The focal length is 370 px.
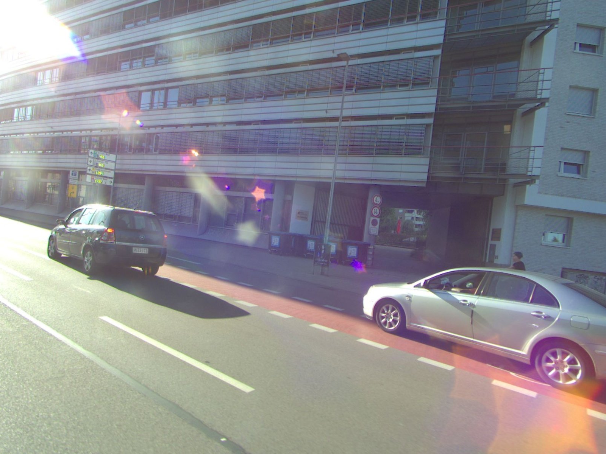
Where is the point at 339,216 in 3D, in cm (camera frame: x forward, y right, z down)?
(2583, 249, -67)

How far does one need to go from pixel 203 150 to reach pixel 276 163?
240 inches

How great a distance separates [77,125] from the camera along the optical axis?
32.6 m

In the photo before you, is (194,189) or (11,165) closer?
(194,189)

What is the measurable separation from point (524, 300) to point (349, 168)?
603 inches

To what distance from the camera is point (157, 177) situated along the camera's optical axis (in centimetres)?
2915

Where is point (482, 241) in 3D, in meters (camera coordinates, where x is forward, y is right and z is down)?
(20.25, 9.56, 0.78)

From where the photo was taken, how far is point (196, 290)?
8650mm

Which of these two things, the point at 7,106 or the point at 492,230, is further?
the point at 7,106

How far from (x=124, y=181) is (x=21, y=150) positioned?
1517 cm

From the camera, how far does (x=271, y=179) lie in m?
22.8

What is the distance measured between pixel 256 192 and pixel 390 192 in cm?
855

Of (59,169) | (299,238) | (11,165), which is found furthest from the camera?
(11,165)

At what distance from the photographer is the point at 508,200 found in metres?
18.2

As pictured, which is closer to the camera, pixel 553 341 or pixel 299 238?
pixel 553 341

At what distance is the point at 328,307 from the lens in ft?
29.3

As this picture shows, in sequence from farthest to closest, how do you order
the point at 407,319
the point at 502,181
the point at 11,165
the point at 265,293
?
1. the point at 11,165
2. the point at 502,181
3. the point at 265,293
4. the point at 407,319

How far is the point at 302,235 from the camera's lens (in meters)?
22.0

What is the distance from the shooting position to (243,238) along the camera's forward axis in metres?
24.2

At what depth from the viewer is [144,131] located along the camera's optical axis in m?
28.4

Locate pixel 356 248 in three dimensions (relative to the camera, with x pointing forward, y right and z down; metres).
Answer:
(19.38, 2.76, 1.06)

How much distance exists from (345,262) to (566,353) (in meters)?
14.9

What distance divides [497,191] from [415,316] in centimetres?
1451
